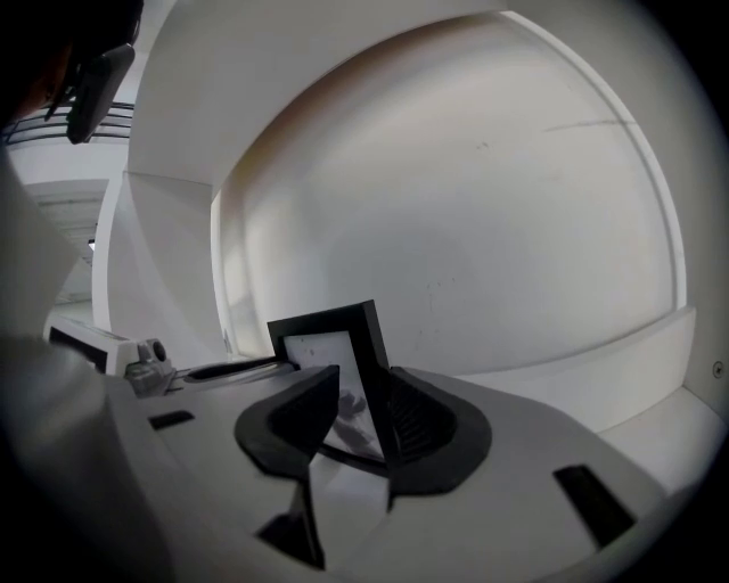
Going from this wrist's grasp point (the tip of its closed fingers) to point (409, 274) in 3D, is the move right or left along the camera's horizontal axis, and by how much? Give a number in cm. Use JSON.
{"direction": "right", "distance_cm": 5.2}

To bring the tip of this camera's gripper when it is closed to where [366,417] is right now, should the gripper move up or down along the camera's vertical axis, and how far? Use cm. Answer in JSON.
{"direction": "down", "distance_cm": 4.1}

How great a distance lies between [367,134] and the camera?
17.9 cm

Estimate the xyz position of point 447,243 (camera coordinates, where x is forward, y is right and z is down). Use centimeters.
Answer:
(14.8, 7.6, -4.1)

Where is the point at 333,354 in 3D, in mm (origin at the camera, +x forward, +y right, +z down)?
(116, -22, 47)

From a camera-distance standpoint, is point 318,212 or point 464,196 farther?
point 318,212

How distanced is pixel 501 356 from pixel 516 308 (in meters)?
0.046

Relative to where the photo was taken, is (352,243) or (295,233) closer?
(352,243)

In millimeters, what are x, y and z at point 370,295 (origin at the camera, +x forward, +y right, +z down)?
(198, 7, 9)

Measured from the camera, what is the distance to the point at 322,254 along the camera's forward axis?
0.236 metres

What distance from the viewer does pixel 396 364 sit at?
18.3 centimetres

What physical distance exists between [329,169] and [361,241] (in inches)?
5.01

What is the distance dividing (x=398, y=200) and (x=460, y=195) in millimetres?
63

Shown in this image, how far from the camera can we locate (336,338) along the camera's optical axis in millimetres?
112

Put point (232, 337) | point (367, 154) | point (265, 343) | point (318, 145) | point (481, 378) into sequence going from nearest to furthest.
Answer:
point (481, 378)
point (367, 154)
point (318, 145)
point (265, 343)
point (232, 337)

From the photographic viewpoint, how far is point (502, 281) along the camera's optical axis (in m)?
0.124

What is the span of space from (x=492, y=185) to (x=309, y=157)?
0.883 feet

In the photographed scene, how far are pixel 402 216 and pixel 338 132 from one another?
177 mm

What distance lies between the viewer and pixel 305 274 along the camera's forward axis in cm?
26.1

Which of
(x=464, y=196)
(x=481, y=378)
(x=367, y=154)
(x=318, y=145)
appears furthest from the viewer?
(x=318, y=145)

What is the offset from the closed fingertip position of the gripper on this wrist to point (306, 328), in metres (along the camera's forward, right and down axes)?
(0.024, -0.039, -0.020)

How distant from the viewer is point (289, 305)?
294 millimetres

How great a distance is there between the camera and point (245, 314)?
1.429ft

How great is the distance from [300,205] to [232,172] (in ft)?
1.631

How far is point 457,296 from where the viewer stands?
0.482 feet

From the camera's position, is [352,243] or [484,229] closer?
[484,229]

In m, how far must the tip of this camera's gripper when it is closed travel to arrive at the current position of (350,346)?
0.015
